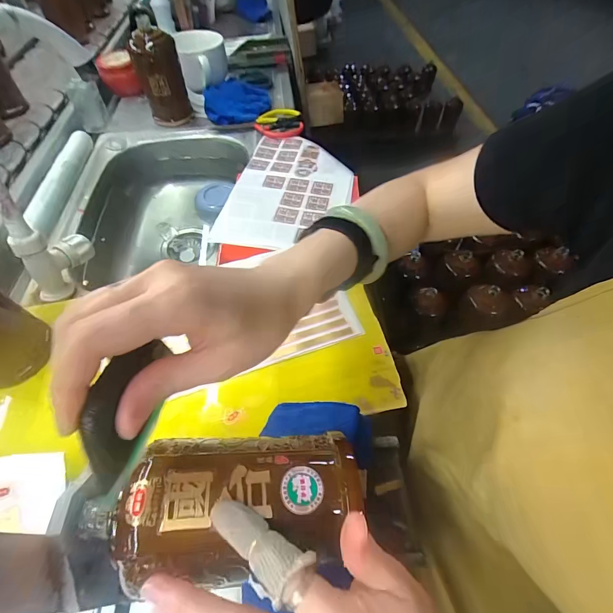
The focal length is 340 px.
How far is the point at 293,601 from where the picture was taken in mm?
172

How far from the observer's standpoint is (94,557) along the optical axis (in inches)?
9.03

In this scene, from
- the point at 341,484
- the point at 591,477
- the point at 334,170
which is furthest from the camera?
the point at 334,170

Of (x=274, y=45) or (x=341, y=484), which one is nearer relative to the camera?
(x=341, y=484)

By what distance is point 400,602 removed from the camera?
7.25 inches

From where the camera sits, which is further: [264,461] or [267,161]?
[267,161]

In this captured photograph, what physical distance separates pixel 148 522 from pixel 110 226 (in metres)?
0.973

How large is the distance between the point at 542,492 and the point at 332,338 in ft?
0.842

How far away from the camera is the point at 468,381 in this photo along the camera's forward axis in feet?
1.045

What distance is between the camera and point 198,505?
0.673ft

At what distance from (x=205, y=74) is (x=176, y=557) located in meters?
0.945

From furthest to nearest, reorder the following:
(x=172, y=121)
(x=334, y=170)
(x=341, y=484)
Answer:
(x=172, y=121), (x=334, y=170), (x=341, y=484)

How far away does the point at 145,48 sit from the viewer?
0.674 m

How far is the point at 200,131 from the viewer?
75.5cm

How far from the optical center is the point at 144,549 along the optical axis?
19.4 cm

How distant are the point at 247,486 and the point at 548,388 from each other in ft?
0.641

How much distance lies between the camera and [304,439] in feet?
0.853

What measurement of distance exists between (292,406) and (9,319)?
0.323 meters

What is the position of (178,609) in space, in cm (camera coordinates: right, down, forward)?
(-6.4, 15.1, 17.2)

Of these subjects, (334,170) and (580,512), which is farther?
(334,170)

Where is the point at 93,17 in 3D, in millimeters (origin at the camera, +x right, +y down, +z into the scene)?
(-626, -850, 1012)

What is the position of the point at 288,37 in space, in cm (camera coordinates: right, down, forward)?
(-5.5, -82.8, 106.0)

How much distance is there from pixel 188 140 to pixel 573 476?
2.730 ft
